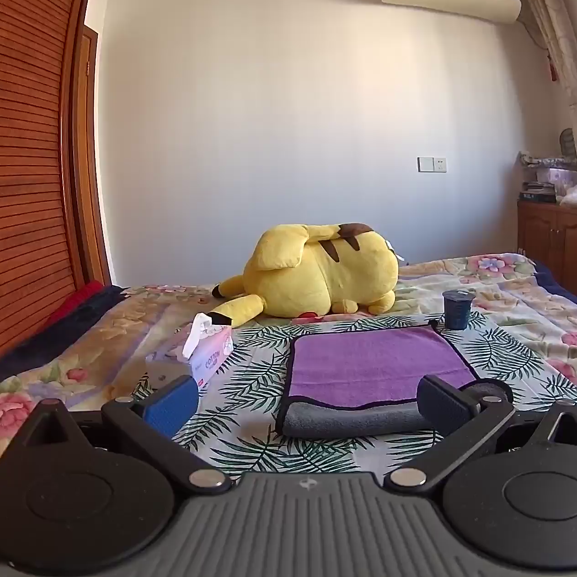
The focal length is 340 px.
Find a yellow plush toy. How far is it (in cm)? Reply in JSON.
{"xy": [320, 275], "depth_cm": 80.2}
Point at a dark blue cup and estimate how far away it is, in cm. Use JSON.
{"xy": [457, 308], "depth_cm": 62.1}
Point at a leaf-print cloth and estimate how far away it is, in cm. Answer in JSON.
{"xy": [252, 371], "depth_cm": 53.5}
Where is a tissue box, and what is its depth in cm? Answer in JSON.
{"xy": [208, 350], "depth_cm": 50.8}
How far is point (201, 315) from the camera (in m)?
0.548
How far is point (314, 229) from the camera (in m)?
0.818
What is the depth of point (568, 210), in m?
1.281
